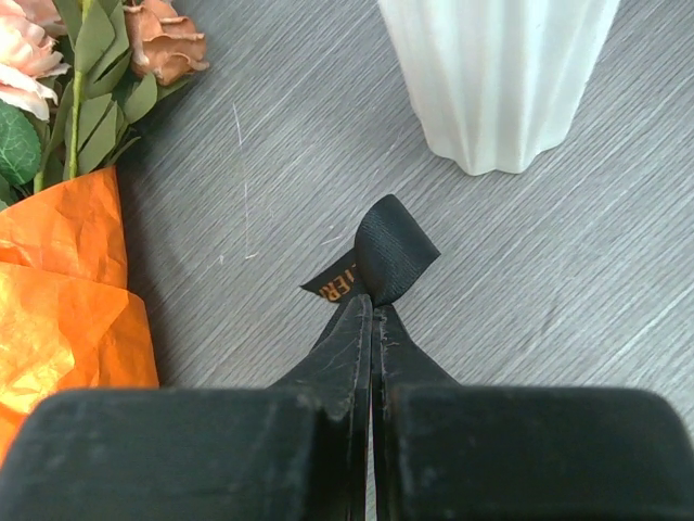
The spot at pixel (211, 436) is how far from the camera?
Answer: 3.3cm.
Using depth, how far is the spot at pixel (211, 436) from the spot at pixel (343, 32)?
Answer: 28.5cm.
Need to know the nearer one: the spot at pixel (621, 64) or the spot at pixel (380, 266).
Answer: The spot at pixel (380, 266).
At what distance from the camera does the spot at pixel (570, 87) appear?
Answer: 16.7cm.
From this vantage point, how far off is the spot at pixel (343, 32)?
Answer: 27.7cm.
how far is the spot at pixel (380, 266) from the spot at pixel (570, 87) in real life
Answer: 10.0cm.
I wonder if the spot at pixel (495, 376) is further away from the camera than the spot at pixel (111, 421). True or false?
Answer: True.
